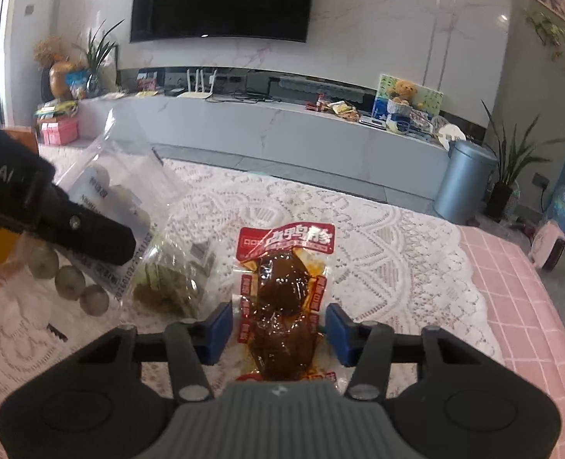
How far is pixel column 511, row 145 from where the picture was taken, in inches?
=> 50.8 in.
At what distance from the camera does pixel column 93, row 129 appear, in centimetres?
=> 170.3 cm.
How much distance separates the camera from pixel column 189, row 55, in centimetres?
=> 158.7 cm.
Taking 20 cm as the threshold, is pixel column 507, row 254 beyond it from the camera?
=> Yes.
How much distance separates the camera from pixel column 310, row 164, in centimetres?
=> 156.3 cm.
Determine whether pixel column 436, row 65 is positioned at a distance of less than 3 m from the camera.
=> Yes.
